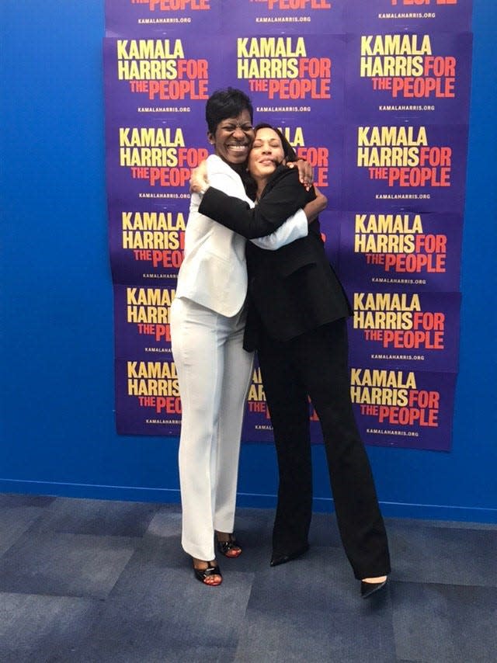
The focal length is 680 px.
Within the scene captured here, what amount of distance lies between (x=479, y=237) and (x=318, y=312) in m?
0.80

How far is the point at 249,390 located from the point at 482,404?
87cm

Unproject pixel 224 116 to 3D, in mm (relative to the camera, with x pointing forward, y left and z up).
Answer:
(1972, 71, 627)

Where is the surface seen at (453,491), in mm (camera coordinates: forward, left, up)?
(2562, -777, -609)

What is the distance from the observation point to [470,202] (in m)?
2.38

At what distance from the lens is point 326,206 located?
223 cm

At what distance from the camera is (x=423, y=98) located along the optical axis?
7.68ft

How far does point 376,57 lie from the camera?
2.33 meters

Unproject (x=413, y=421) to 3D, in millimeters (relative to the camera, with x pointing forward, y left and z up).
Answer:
(2533, -619, -337)

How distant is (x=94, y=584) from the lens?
2113mm

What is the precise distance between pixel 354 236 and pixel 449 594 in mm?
1232

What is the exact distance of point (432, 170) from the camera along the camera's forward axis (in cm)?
238

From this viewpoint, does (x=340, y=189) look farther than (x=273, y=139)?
Yes

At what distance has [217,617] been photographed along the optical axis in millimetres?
1938

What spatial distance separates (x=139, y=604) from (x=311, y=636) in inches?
20.5

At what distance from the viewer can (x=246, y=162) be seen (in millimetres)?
2059

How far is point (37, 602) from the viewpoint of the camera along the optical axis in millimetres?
2023

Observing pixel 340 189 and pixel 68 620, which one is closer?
pixel 68 620

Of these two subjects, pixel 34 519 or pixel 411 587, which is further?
pixel 34 519

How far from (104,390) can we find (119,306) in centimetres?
35

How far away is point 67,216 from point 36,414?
0.81m
